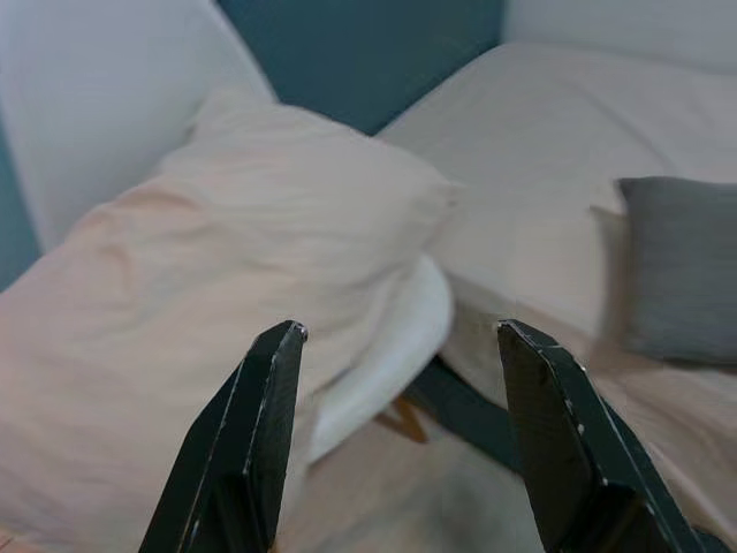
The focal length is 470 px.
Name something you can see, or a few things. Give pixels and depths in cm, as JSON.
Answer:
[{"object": "pillow", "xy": [220, 300], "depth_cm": 47.1}]

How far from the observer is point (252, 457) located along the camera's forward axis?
71 millimetres

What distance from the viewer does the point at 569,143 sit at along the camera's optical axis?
2.838ft

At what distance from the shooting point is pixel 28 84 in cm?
52.3

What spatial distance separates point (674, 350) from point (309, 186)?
1.494ft

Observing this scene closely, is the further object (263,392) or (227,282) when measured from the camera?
(227,282)

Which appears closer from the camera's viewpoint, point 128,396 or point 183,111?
point 128,396

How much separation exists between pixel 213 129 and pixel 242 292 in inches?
10.46

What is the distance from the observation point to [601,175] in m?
0.808

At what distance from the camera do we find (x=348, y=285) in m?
0.549

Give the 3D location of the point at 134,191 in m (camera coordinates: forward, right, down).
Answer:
(0.538, -0.274, -0.095)

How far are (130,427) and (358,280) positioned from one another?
0.916 feet

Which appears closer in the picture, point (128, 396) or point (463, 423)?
point (128, 396)

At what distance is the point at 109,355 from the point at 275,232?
8.02 inches

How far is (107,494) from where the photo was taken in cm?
40.6

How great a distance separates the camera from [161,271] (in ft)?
1.544

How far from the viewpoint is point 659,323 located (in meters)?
0.522

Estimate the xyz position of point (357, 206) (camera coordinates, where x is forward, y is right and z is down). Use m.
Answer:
(0.586, -0.018, -0.085)
